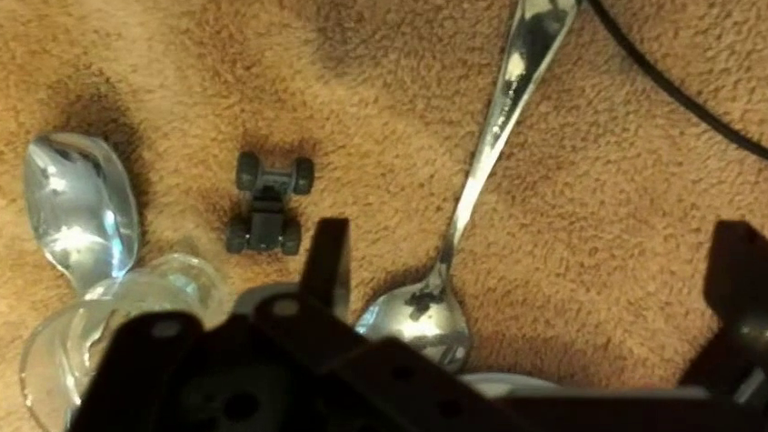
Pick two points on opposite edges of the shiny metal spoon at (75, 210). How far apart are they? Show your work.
Physical span ≈ 3.8 cm
Edges: (31, 224), (133, 193)
Apparent span = √((133 − 31)² + (224 − 193)²) = 107 px
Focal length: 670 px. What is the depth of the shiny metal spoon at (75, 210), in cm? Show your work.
Distance = focal length × physical span / apparent span = 670 × 3.8 / 107 = 23.8 cm
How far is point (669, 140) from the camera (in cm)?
23.0
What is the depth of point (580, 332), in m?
0.245
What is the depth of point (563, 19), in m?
0.220
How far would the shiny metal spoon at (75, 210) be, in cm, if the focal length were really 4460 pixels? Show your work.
Distance = focal length × physical span / apparent span = 4460 × 3.8 / 107 = 158.4 cm
